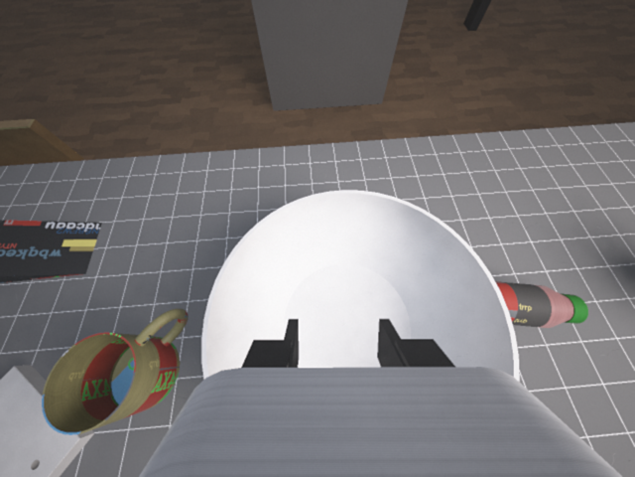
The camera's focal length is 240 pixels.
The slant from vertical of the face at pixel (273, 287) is 48 deg.
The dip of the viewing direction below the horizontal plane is 65 deg.
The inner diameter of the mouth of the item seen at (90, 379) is 2.7 inches.
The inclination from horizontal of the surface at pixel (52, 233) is 15 deg.
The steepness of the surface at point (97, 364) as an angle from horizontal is 89 deg.
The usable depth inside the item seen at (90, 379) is 2.6 inches.
